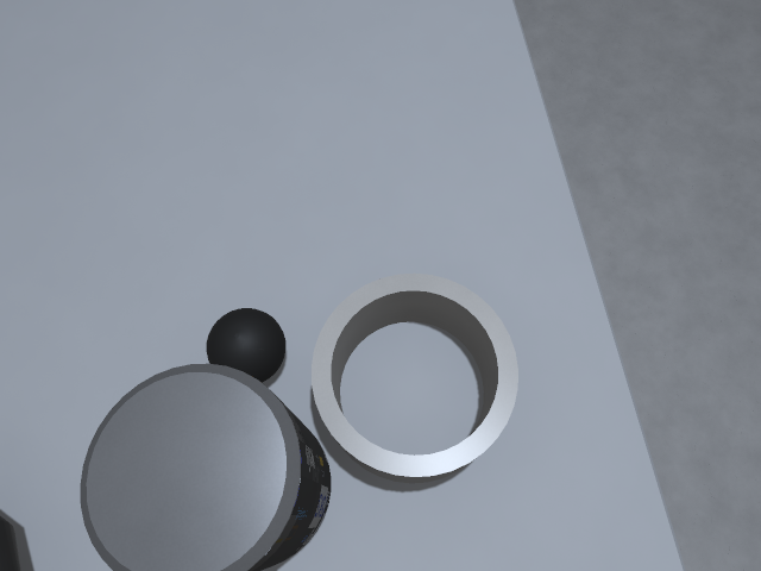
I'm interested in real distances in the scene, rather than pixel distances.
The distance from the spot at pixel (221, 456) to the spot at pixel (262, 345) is 9.5 centimetres.
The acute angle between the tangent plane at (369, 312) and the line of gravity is 0 deg.
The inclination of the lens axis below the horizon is 68 deg.
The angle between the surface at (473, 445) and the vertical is 90 deg.
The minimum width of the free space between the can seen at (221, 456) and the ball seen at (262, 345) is 1.1 centimetres.
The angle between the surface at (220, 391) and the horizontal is 0 deg.
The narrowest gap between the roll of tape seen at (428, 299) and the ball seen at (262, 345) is 2.0 centimetres.
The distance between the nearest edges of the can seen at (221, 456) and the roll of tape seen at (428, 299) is 0.8 centimetres.
